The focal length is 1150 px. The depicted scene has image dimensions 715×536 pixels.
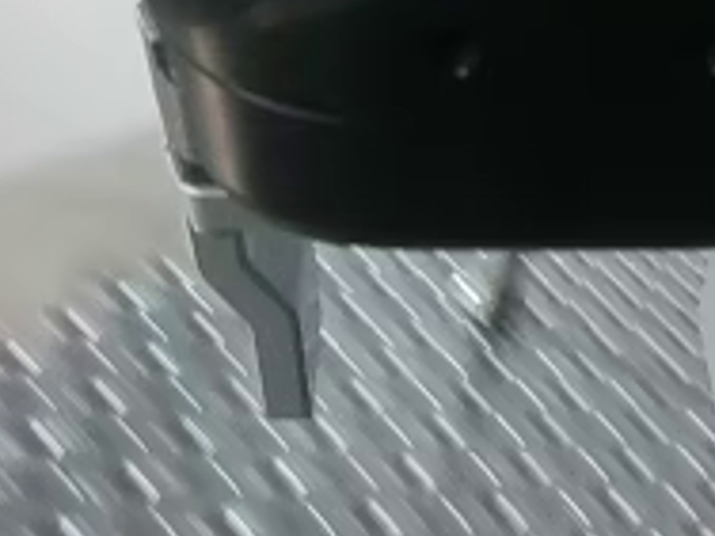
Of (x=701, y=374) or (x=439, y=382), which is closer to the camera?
(x=439, y=382)

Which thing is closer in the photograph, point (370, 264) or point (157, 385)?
point (157, 385)

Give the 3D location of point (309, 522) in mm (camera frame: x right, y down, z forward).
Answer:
(-9, 47, 210)

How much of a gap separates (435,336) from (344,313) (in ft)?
0.079

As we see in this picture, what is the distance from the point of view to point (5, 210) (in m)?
0.301

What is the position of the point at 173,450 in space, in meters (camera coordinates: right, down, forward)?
(-0.035, 0.035, 0.221)

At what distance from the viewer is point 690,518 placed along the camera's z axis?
24.1 centimetres

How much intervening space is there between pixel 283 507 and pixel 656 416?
11.1cm

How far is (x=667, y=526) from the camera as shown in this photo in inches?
9.27

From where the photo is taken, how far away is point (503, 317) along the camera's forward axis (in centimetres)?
31.1

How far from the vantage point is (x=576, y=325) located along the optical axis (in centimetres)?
32.0

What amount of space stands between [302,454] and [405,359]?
0.055 m

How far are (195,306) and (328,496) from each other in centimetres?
7.6

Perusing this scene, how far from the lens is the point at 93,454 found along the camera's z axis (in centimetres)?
21.5

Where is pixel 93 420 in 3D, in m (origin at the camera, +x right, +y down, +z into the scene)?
(-0.051, 0.029, 0.225)

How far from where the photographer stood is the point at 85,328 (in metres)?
0.256

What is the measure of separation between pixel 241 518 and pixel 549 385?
10.4 centimetres

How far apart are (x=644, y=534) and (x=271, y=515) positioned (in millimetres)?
78

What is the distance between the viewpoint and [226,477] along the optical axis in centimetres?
21.7

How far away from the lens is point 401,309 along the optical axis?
303mm

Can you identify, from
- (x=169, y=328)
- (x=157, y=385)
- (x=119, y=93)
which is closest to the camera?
(x=157, y=385)

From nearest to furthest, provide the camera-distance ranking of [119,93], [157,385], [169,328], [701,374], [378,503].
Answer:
[378,503]
[157,385]
[169,328]
[701,374]
[119,93]
